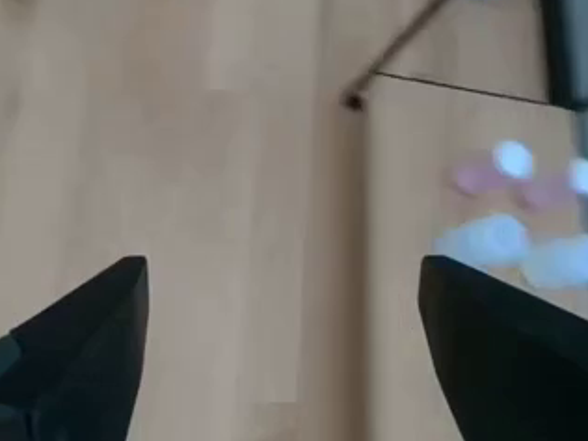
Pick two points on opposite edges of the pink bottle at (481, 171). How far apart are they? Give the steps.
Physical size ≈ 6.0 cm
Endpoints: (455, 180), (531, 155)
Size in the image = √((531 - 455)² + (180 - 155)²) = 80 px
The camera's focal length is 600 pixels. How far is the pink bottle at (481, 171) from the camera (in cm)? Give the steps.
Distance from the camera = focal length · physical size / size in the image = 600 · 6.0 / 80 = 45.0 cm
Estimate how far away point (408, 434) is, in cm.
41.5
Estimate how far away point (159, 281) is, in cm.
44.7
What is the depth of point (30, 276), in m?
0.426
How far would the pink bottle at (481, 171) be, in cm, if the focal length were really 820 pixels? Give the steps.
Distance from the camera = focal length · physical size / size in the image = 820 · 6.0 / 80 = 61.5 cm
